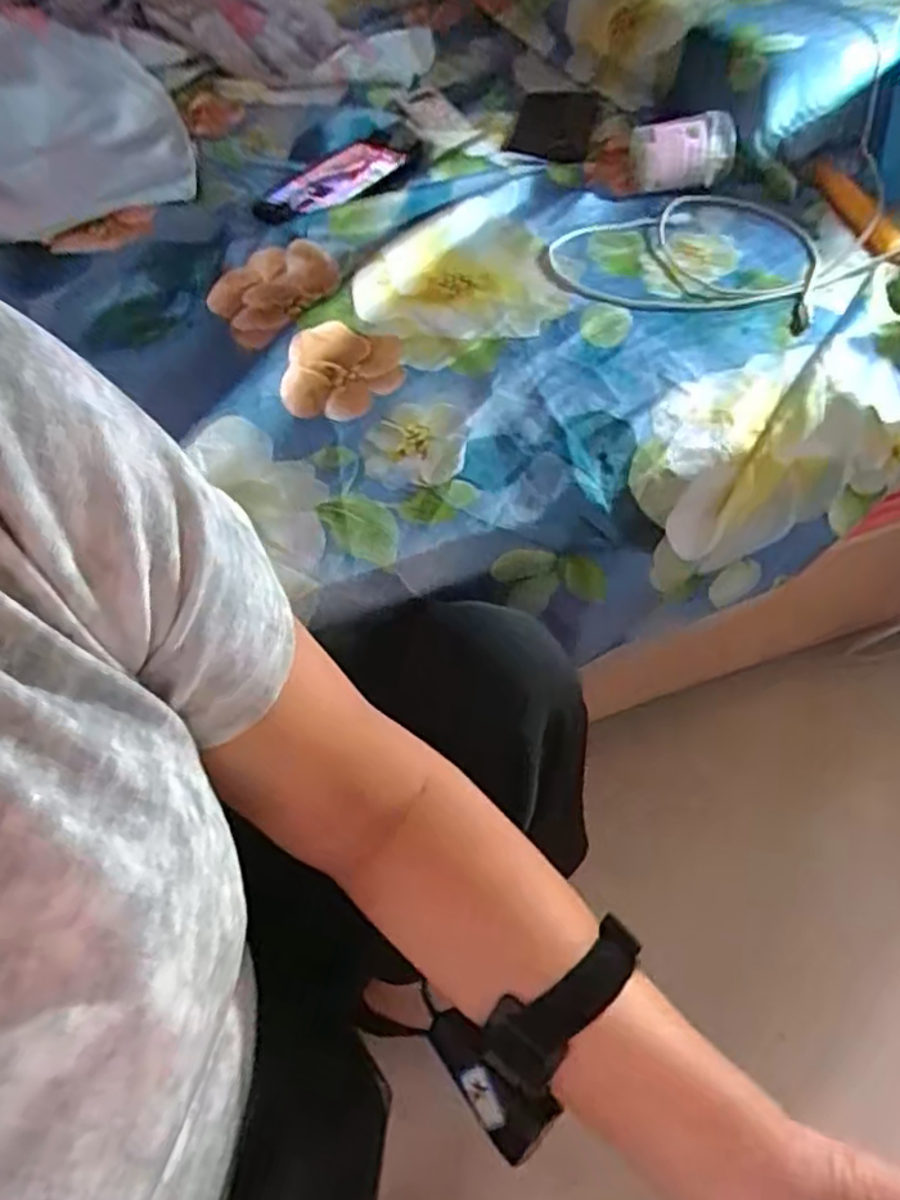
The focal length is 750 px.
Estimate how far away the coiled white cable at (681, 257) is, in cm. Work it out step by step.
Edge pixels: (550, 243), (813, 284)
True span across the line of sight ≈ 22.3 cm
Span in pixels = √((813 - 550)² + (284 - 243)²) = 266 px
Distance from the camera = focal length · true span / span in pixels = 750 · 22.3 / 266 = 62.9 cm
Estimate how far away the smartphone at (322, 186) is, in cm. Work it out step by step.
Edge pixels: (264, 220), (398, 149)
True span across the line of sight ≈ 14.1 cm
Span in pixels = √((398 - 264)² + (220 - 149)²) = 152 px
Distance from the camera = focal length · true span / span in pixels = 750 · 14.1 / 152 = 69.6 cm
